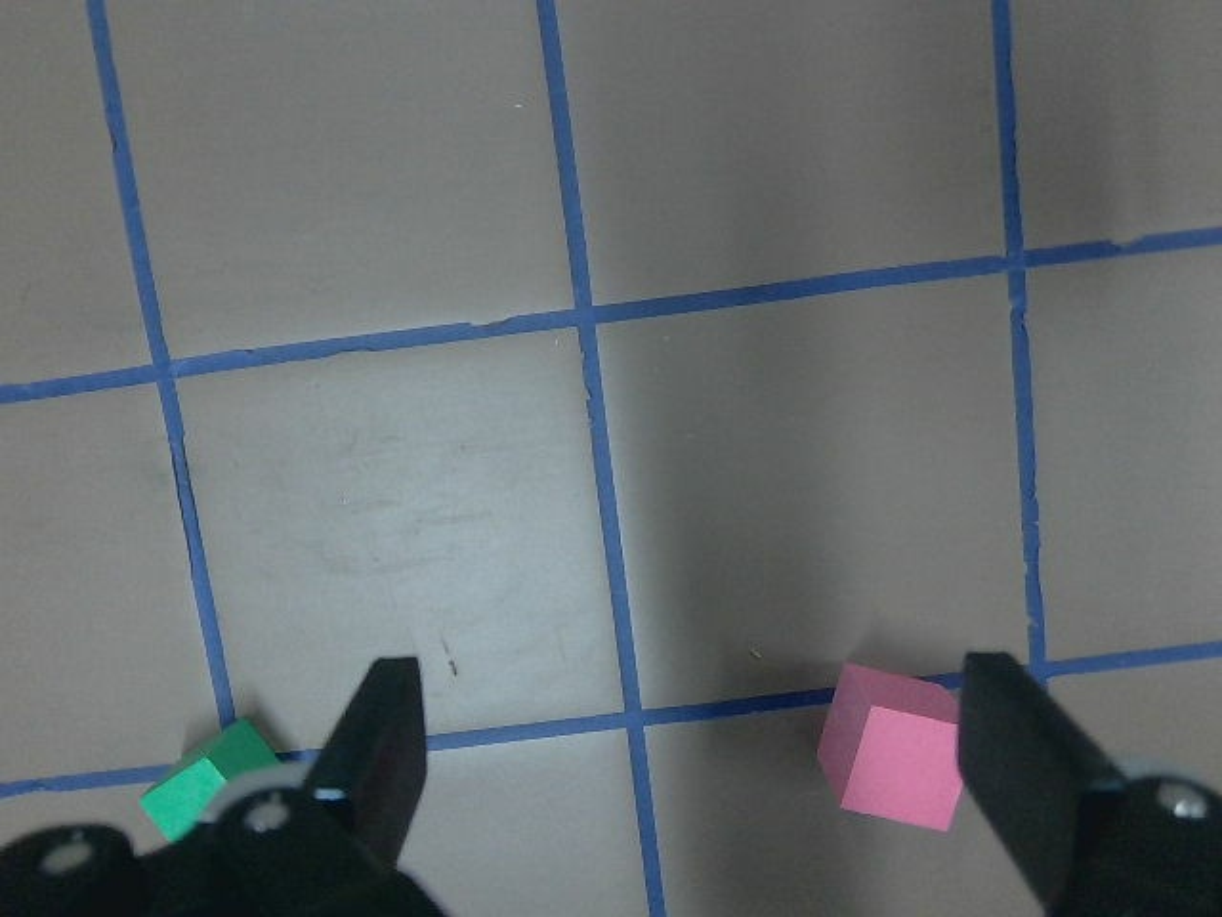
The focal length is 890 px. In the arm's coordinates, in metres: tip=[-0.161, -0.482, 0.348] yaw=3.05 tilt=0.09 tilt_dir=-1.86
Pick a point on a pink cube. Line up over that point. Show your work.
Pink cube: pixel (892, 725)
Going straight down, the gripper lands at: (650, 452)
Offset right in the image: about 0.123 m
Offset up in the image: about -0.138 m
Image right, in the arm's axes = (cos(yaw), sin(yaw)) = (cos(3.05), sin(3.05)) = (-0.996, 0.091)
Image up, in the arm's axes = (-sin(yaw), cos(yaw)) = (-0.091, -0.996)
Move = offset right * image right + offset up * image up = 0.123 * (-0.996, 0.091) + (-0.138) * (-0.091, -0.996) = (-0.110, 0.149) m
New position = tip + move = (-0.161, -0.482) + (-0.110, 0.149) = (-0.271, -0.333) m
Length of the move = sqrt((-0.110)^2 + 0.149^2) = 0.185 m
Already lined up (within 0.02 m)? 0.185 >= 0.02, so no
